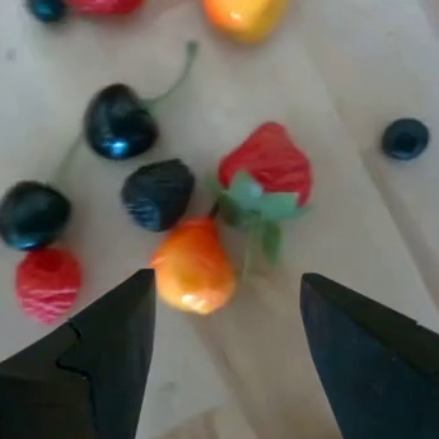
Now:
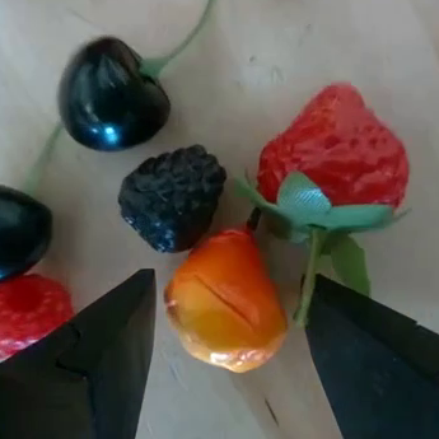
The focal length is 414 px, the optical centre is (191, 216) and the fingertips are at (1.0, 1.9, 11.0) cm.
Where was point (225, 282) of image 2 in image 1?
[195, 253]
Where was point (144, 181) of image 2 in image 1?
[139, 180]
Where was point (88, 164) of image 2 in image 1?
[100, 168]
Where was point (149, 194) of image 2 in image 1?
[144, 188]
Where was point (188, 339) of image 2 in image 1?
[165, 290]
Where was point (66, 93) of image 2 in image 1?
[89, 120]
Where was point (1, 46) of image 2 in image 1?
[39, 85]
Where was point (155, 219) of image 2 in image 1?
[148, 206]
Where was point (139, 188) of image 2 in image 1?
[135, 185]
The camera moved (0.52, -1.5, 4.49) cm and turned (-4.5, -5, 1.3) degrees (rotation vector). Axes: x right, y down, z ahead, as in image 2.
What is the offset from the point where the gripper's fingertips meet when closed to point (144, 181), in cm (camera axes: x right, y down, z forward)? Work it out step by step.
Same point in image 1: (139, 180)
Lens distortion: small
Without the rotation = (139, 180) rotated by (4.5, 5, -1.3) degrees = (174, 148)
Shift in y = 148 − 181 = -33 px
Pixels from centre = 148 − 216 = -68 px
Depth = (focal length × move down − pixels from centre × move ahead) ÷ shift = (414 × (-1.5) − (-68) × 4.49) ÷ (-33) = (-621 − (-305.32)) ÷ (-33) = -315.68 ÷ (-33) = 9.6 cm
Right of the camera = (x − centre x) × depth ÷ focal length = (144 − 191) × 9.6 ÷ 414 = -1.1 cm
Down from the camera = (y − centre y) × depth ÷ focal length = (181 − 216) × 9.6 ÷ 414 = -0.8 cm
Offset = (right, down, depth) − fingertips = (-1.1, -0.8, 9.6) − (1.0, 1.9, 11.0) = (-2.1, -2.7, -1.4) cm
Between the fingers? no
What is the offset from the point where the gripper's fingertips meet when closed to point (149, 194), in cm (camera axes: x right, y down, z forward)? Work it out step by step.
Same point in image 1: (144, 188)
Lens distortion: small
Without the rotation = (144, 188) rotated by (4.5, 5, -1.3) degrees = (179, 156)
Shift in y = 156 − 194 = -38 px
Pixels from centre = 156 − 216 = -60 px
Depth = (focal length × move down − pixels from centre × move ahead) ÷ shift = (414 × (-1.5) − (-60) × 4.49) ÷ (-38) = (-621 − (-269.4)) ÷ (-38) = -351.6 ÷ (-38) = 9.3 cm
Right of the camera = (x − centre x) × depth ÷ focal length = (149 − 191) × 9.3 ÷ 414 = -0.9 cm
Down from the camera = (y − centre y) × depth ÷ focal length = (194 − 216) × 9.3 ÷ 414 = -0.5 cm
Offset = (right, down, depth) − fingertips = (-0.9, -0.5, 9.3) − (1.0, 1.9, 11.0) = (-1.9, -2.4, -1.7) cm
Between the fingers? no
